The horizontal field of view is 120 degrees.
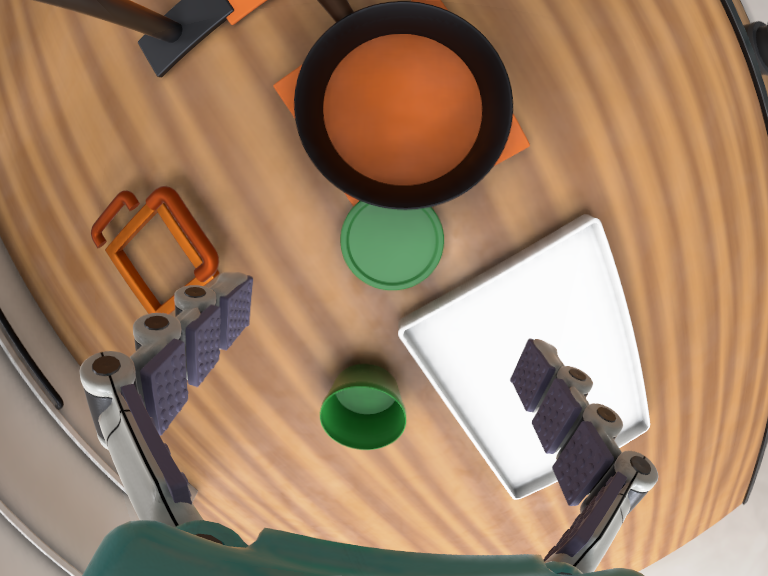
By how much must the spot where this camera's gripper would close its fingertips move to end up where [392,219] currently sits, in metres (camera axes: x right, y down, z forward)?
(0.005, -0.072, 0.140)

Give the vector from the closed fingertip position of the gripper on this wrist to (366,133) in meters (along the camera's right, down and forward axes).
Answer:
(-0.016, -0.137, 0.116)

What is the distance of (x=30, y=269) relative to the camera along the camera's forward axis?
319 mm

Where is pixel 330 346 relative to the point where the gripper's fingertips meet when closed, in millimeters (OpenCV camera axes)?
(-52, 37, 192)

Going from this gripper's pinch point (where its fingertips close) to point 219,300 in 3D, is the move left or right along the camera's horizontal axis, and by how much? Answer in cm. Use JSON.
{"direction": "left", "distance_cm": 5.9}

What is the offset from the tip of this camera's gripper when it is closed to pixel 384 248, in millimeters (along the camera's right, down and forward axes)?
(-2, -50, 148)

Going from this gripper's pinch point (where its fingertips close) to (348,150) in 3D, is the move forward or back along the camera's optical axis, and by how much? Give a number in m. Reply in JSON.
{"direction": "forward", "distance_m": 0.121}

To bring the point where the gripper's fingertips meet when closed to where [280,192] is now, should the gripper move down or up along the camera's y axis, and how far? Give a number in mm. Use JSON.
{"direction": "up", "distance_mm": 97}

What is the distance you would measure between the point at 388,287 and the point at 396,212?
63mm

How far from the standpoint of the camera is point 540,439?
0.118 m

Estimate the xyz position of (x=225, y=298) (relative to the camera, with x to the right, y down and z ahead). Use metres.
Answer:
(-0.055, 0.004, 0.119)

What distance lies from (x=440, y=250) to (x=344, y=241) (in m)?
0.078

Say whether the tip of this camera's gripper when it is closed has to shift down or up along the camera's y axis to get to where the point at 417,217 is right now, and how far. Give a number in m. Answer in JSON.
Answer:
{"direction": "up", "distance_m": 0.074}

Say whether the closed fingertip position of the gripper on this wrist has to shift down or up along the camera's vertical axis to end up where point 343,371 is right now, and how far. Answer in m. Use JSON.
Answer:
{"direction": "down", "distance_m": 0.062}

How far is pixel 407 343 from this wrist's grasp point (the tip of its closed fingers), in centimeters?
16.7

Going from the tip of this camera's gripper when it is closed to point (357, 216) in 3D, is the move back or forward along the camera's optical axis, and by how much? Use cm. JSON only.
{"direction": "forward", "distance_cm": 13.9}

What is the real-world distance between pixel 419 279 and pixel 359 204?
79 mm

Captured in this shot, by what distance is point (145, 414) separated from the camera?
0.063m

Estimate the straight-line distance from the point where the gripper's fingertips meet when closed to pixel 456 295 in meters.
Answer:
0.161

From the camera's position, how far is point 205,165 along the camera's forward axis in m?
0.280
